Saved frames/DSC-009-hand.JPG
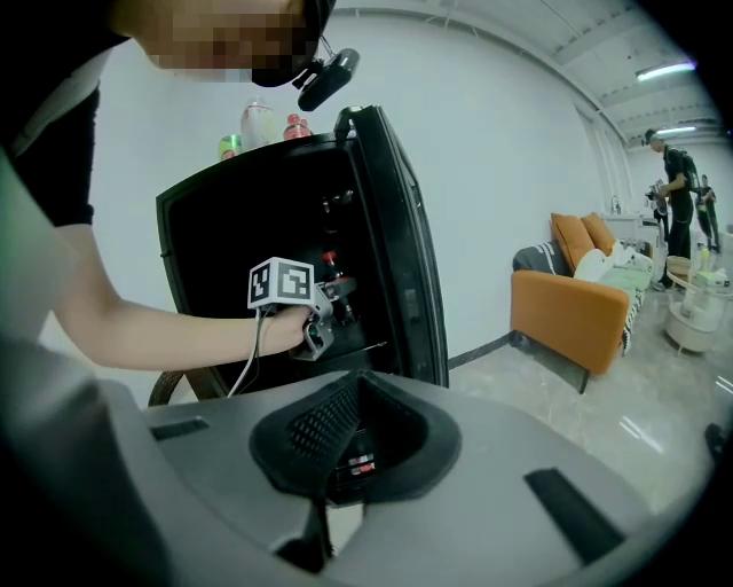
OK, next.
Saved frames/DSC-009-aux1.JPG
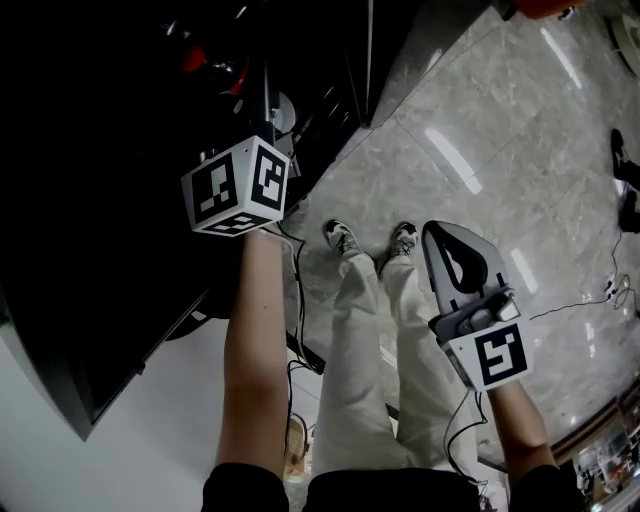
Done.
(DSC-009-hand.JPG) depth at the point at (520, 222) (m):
0.827
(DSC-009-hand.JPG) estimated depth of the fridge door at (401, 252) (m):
0.216
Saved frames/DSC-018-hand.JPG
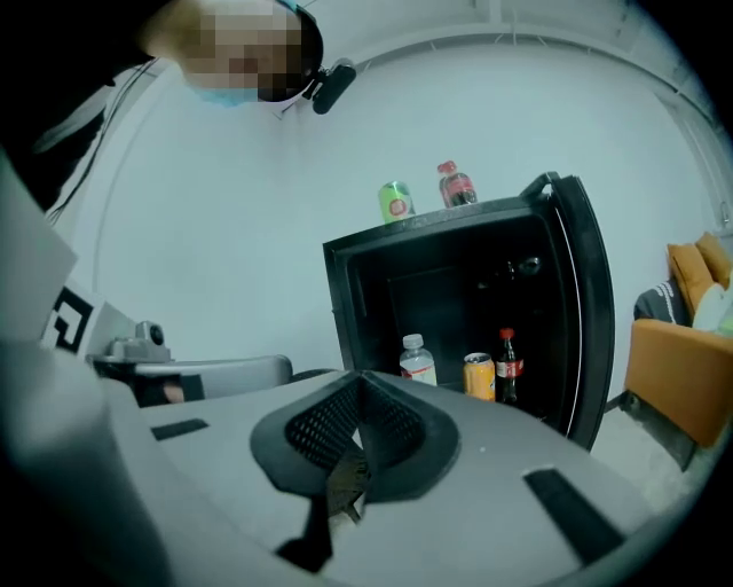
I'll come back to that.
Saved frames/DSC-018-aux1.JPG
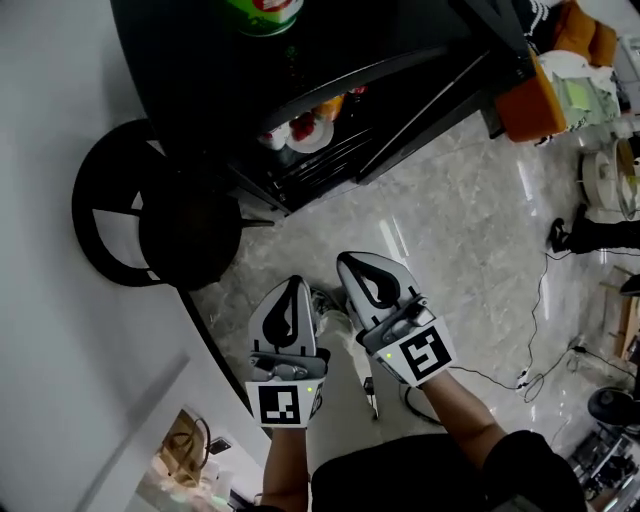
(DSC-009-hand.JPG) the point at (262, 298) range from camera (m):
0.202
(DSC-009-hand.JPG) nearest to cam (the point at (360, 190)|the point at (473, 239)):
point at (360, 190)
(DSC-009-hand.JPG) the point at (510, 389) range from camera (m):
0.696
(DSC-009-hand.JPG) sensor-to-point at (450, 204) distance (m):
0.764
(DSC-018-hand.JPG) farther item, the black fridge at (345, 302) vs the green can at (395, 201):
green can
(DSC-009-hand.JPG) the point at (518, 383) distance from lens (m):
0.703
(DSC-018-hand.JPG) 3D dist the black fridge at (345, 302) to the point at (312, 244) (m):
0.822
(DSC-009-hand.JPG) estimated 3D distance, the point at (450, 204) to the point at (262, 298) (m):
0.894
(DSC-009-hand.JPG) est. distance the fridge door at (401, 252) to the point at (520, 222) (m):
1.149
